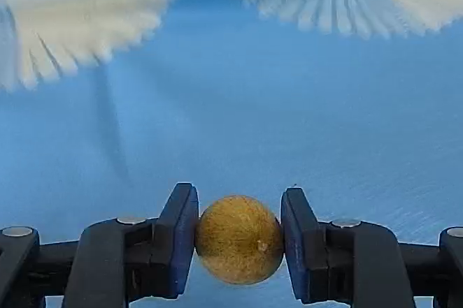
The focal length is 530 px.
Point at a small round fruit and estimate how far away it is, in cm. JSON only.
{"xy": [238, 239], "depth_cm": 12.3}
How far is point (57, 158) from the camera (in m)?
0.257
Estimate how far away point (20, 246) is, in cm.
8.3
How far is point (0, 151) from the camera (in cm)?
26.0
